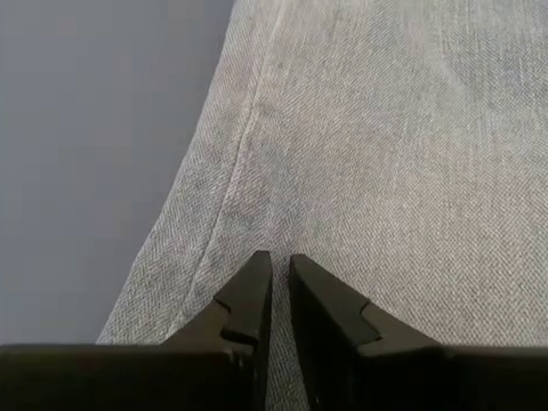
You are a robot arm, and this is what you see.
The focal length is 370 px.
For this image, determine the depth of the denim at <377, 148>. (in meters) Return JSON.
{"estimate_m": 0.128}
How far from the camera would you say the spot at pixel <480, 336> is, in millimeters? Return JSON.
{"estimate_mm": 108}
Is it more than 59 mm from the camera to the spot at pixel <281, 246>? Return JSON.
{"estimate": true}
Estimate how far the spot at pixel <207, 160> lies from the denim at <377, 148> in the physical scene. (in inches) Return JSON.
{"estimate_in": 2.3}
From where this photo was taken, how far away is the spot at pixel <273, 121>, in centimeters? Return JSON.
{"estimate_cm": 12.7}
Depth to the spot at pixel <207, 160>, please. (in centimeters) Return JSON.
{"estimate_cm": 12.1}
